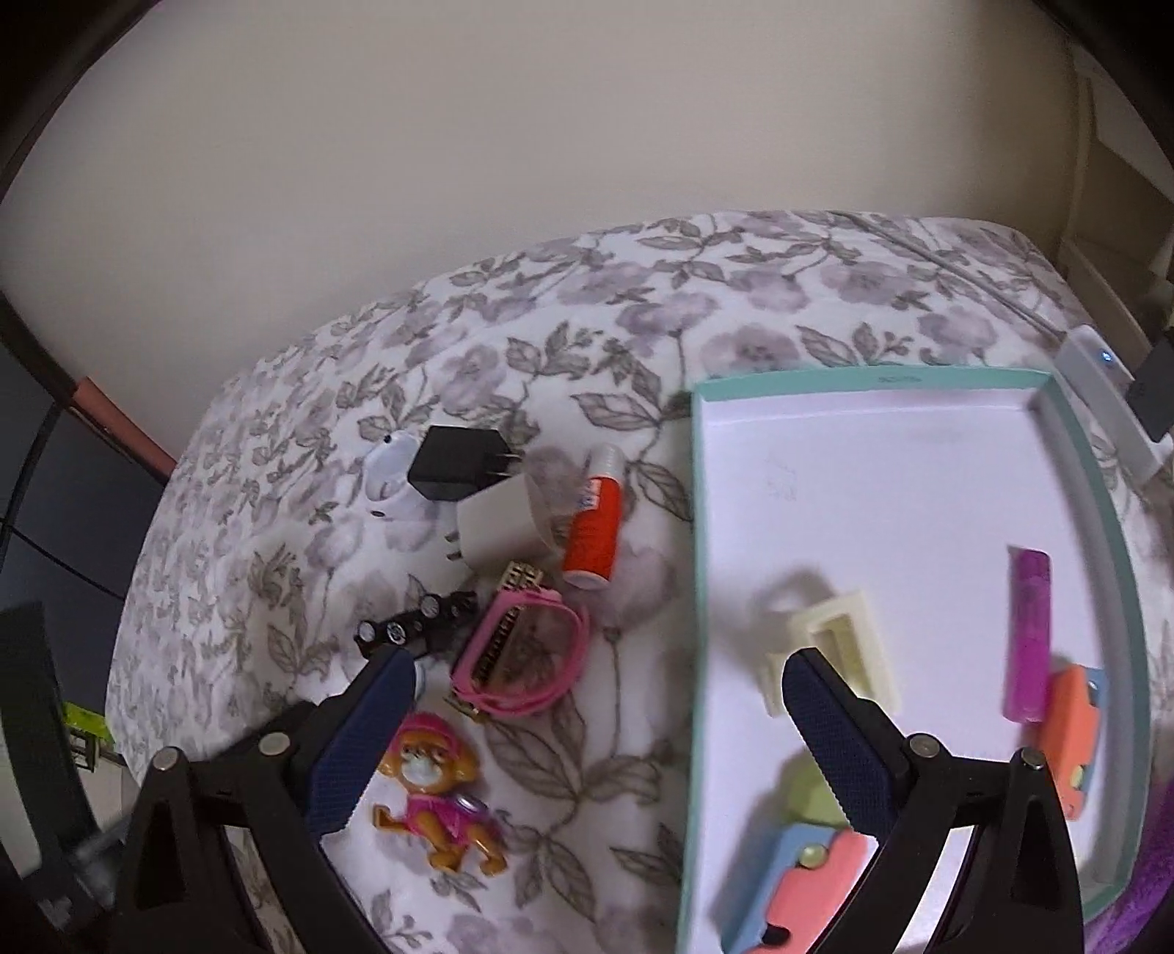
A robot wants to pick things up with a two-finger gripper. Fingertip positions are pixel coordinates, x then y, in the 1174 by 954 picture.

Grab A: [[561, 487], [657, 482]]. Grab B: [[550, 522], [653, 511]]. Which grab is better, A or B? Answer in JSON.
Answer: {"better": "A", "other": "blocked"}

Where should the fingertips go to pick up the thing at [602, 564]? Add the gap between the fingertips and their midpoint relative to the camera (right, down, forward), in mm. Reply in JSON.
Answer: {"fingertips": [[574, 503], [642, 515]], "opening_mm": 38, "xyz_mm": [6, -4, 228]}

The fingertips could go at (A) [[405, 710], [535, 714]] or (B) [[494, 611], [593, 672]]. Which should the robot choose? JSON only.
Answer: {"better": "B", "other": "slips"}

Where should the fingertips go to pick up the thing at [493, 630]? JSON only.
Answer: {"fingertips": [[506, 735], [542, 579]]}

